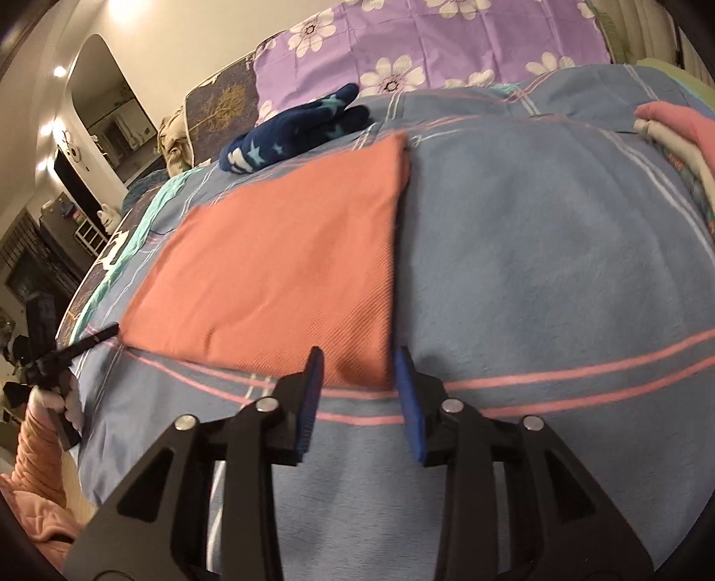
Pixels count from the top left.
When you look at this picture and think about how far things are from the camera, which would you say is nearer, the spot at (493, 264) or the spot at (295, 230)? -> Going with the spot at (493, 264).
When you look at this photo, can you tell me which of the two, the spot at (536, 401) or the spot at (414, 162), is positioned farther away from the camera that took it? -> Farther: the spot at (414, 162)
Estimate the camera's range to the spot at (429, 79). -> Somewhere near 697 millimeters.
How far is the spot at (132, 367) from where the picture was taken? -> Close to 230 millimeters.
